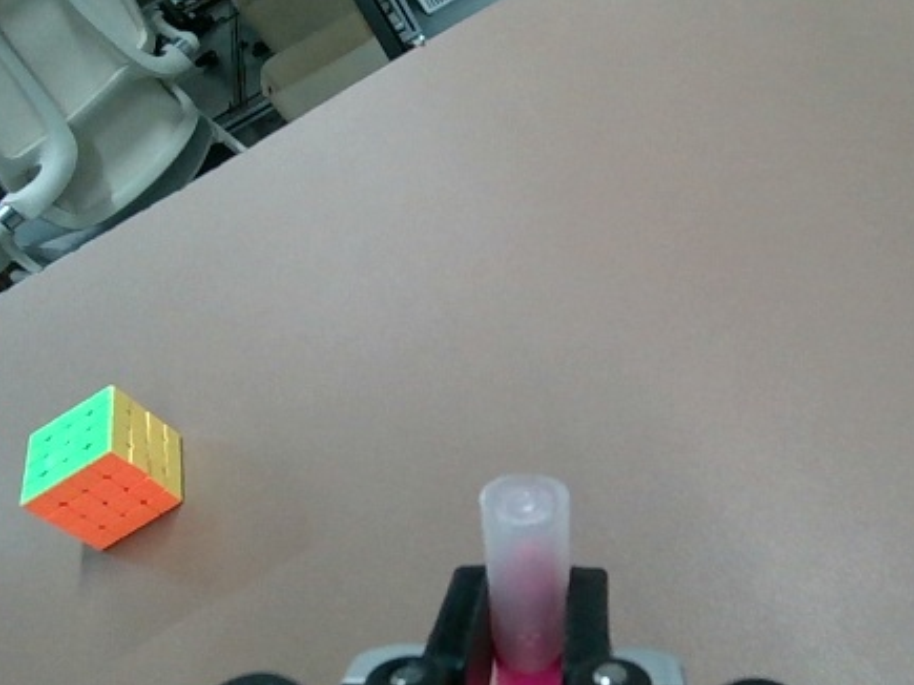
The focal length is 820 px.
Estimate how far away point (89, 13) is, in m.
1.379
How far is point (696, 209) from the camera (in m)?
0.483
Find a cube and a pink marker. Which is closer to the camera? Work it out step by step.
Cube: pixel (104, 465), depth ~ 45.4 cm
Pink marker: pixel (524, 507), depth ~ 14.2 cm
Comparison: 14.2 < 45.4
Closer: pink marker
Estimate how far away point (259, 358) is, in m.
0.553
